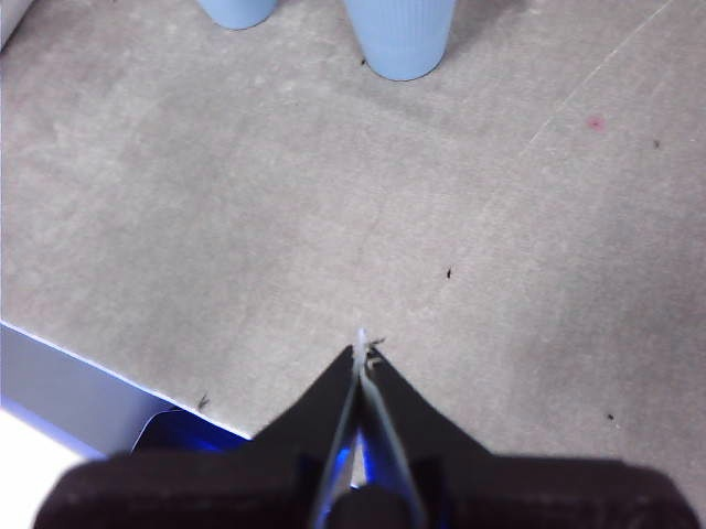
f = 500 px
Please tell me the depth of the cups at pixel <403, 33> as seen from the camera. Use m. Answer in a sentence.
Seen from the camera, the cups at pixel <403, 33> lie at a depth of 0.283m.

How far does the surface at <548, 35> lie from the point of view of this shot, in m? Answer in a sentence.
The surface at <548, 35> lies at roughly 0.335m from the camera.

Under 0.4m from the camera, the surface at <606, 261>?
Yes.

If you measured from the camera, how much farther would the surface at <109, 62> be than the surface at <525, 406>, in m? Answer in a sentence.
The surface at <109, 62> is farther from the camera than the surface at <525, 406> by 0.111m.

Estimate the distance between the camera and the surface at <12, 280>. Use m. Answer in a sentence.
From the look of it, the surface at <12, 280> is 0.336m from the camera.

distance camera the surface at <257, 64>
Use m. Answer in a sentence.
The range from the camera to the surface at <257, 64> is 0.362m.

Could you estimate how far the surface at <391, 106> is from the camera, in m? Answer in a sentence.
The estimated depth of the surface at <391, 106> from the camera is 0.336m.

Tell me the distance between the surface at <548, 35> and the cups at pixel <403, 33>. Use m. Answer in a sentence.
The distance separating the surface at <548, 35> and the cups at pixel <403, 33> is roughly 0.117m.

